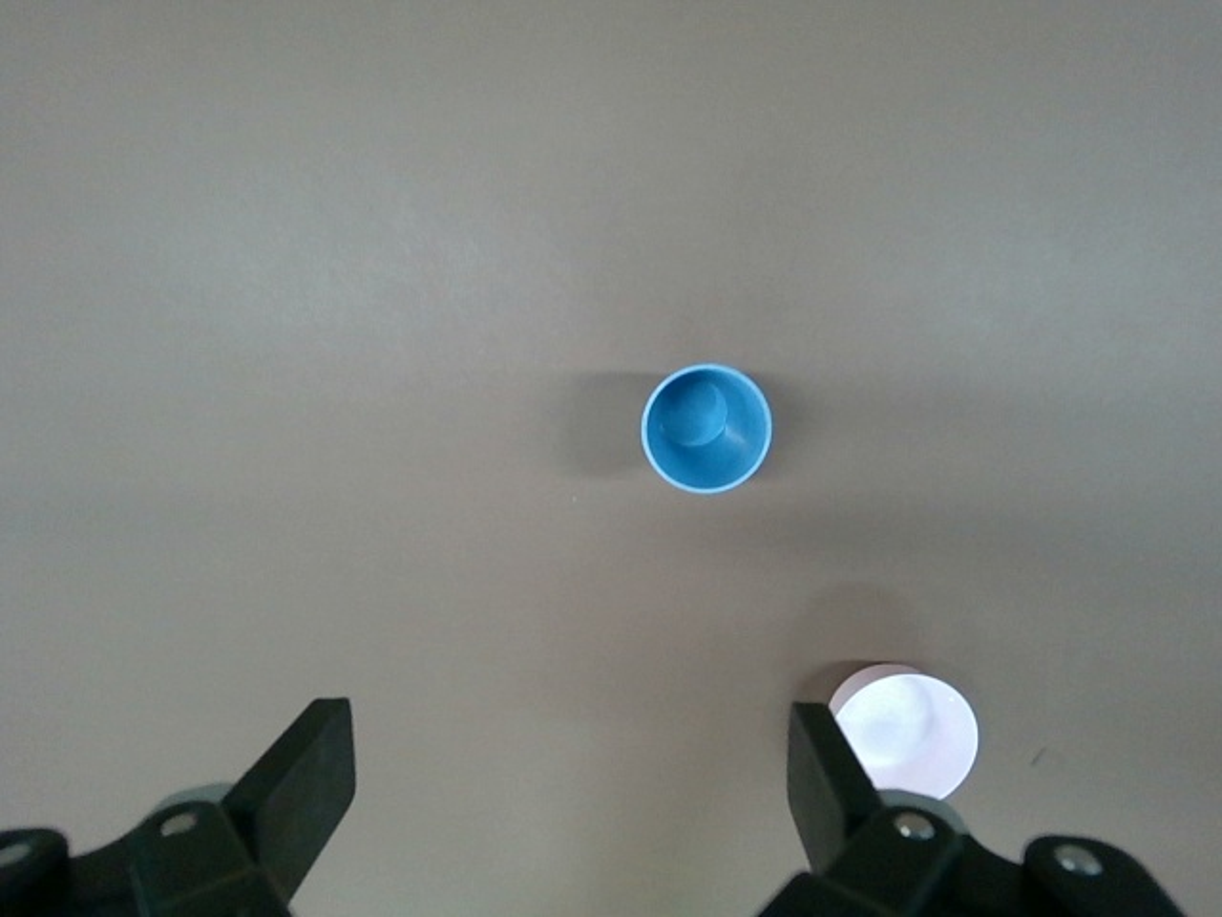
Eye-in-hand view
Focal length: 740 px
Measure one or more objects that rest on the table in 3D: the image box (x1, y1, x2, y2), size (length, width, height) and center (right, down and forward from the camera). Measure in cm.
1. blue cup: [642, 365, 771, 495], [8.8, 7.8, 7.6], [6.8, -2.4, 53.9] cm

